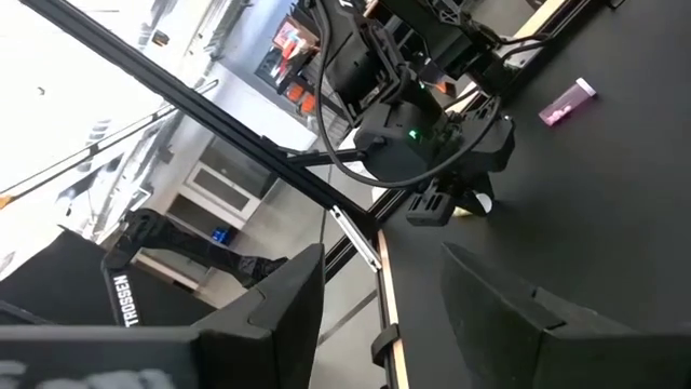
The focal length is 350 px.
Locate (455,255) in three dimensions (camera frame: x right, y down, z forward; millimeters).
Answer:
(29, 16, 93)

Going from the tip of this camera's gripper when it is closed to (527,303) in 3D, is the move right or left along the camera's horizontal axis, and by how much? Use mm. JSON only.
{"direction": "right", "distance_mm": 24}

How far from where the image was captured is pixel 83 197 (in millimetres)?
4299

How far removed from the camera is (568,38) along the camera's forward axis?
1.784ft

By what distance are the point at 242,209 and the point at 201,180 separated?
0.682m

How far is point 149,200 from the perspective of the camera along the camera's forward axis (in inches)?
189.75

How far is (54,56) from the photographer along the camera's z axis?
3.147 metres

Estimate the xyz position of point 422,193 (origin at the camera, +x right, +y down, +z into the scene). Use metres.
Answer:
(0.089, -0.003, 0.411)

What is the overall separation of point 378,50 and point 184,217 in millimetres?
5154

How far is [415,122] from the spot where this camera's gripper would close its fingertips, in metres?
0.245

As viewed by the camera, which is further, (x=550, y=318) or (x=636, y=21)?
(x=636, y=21)

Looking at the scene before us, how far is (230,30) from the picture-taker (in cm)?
437.8

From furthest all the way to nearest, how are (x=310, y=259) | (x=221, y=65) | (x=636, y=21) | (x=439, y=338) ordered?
(x=221, y=65) > (x=636, y=21) > (x=439, y=338) > (x=310, y=259)

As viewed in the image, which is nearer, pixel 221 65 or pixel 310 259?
pixel 310 259

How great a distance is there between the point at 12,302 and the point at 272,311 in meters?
2.265

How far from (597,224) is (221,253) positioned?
65.3 cm

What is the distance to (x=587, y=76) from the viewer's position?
459 millimetres

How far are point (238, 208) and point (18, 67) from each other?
8.987 feet

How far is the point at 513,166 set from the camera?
1.573 feet

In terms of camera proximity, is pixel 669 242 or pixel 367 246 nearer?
pixel 669 242

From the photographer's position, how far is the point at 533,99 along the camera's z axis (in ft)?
1.734

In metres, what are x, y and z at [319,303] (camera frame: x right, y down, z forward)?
(-0.007, 0.028, 0.092)

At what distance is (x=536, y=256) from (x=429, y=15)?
0.385 meters

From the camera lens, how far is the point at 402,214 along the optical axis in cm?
66.5

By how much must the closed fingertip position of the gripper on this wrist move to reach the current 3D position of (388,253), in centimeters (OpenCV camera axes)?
(6.3, 8.3, 51.8)

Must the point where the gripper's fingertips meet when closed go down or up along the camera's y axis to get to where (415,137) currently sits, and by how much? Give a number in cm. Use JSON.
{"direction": "up", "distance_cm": 7.3}

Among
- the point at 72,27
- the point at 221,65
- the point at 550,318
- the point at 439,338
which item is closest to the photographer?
the point at 550,318
